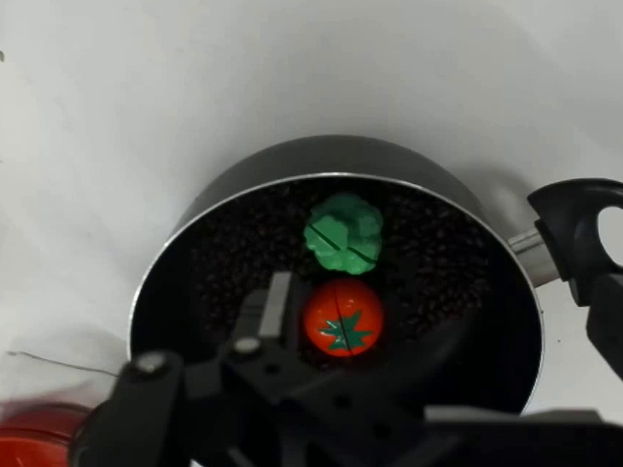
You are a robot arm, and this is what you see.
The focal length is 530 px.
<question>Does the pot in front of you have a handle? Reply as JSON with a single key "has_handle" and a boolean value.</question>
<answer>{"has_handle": true}</answer>
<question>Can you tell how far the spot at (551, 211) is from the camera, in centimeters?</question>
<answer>roughly 27.2 cm</answer>
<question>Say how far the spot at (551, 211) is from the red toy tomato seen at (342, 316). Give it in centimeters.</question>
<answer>roughly 16.2 cm</answer>
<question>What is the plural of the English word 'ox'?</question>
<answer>Oxen</answer>
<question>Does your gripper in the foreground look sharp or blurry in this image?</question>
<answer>Blurry</answer>
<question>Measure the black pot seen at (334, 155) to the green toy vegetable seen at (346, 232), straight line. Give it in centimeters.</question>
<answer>roughly 4.9 cm</answer>
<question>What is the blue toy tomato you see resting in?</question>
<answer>It's red, not blue; it's in a pot.</answer>
